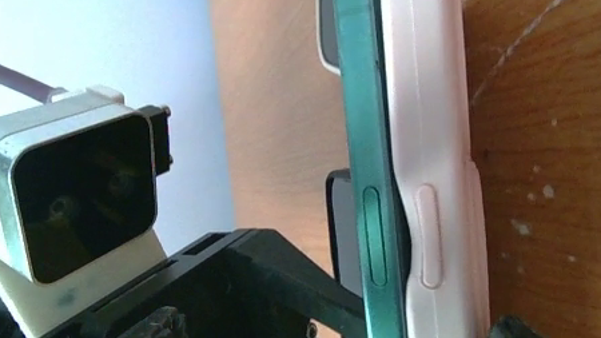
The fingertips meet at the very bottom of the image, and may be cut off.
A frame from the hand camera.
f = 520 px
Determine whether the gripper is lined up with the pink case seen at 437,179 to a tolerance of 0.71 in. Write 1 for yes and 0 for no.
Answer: 0
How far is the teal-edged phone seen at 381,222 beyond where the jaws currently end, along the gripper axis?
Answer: 0.6 cm ahead.
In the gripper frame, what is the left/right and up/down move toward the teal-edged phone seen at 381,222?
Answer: Shift 0.7 cm to the right and 2.0 cm up.
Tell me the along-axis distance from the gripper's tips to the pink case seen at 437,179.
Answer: About 0.5 cm.
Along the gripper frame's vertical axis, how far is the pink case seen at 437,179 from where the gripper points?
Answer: For the arm to point straight at the pink case seen at 437,179, its up/down shift in the gripper frame is 2.9 cm up.
